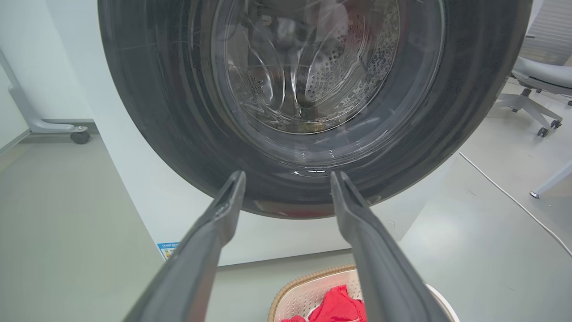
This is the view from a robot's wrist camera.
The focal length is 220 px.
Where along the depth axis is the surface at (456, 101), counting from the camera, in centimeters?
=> 31.1 cm.
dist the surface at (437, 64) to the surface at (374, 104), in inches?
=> 3.8 in
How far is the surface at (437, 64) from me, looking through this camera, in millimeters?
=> It's 290 mm away.
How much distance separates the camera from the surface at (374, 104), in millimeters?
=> I'd estimate 356 mm.
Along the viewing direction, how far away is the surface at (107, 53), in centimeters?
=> The depth is 21.4 cm.
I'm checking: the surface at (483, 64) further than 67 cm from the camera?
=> no
